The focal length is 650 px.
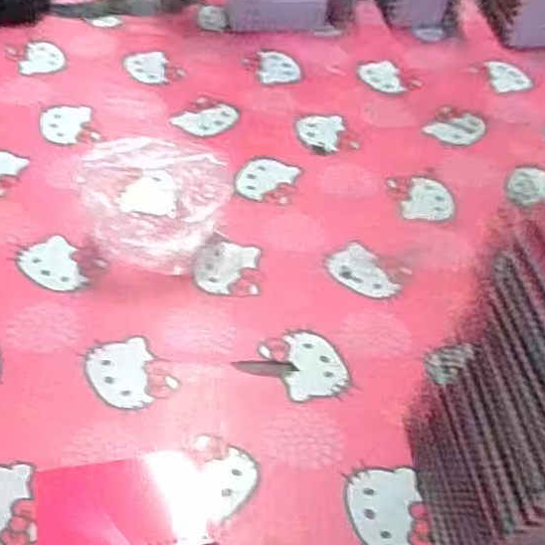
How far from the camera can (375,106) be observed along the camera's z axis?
95.0cm

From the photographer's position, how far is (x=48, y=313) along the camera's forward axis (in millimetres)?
622

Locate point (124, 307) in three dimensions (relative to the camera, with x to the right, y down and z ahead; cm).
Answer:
(-14.5, 3.6, 63.5)

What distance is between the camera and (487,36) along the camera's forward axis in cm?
110.0

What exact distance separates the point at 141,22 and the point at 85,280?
542mm

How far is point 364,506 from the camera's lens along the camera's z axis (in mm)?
514

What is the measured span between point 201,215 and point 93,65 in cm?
38.6

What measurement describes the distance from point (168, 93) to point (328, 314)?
0.423m

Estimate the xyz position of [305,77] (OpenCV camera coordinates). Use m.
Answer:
(0.040, -0.258, 0.995)

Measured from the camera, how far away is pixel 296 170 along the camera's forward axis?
831 mm

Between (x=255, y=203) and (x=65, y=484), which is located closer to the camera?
(x=65, y=484)

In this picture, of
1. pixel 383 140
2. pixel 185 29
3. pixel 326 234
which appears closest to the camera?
pixel 326 234

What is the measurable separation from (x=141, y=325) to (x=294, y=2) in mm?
629

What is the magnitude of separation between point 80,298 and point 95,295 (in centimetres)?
1.6

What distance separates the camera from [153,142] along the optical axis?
694 mm

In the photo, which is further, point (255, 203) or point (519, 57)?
point (519, 57)

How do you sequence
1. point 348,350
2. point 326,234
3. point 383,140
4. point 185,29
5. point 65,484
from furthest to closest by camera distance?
point 185,29 > point 383,140 > point 326,234 > point 348,350 > point 65,484

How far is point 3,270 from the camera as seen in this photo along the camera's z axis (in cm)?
65.9

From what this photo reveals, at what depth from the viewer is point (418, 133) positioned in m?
0.921

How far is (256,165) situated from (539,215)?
18.72 inches

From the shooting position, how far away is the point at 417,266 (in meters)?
0.730

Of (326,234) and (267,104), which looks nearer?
(326,234)

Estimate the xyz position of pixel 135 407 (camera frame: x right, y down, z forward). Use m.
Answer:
(-0.121, 0.119, 0.558)
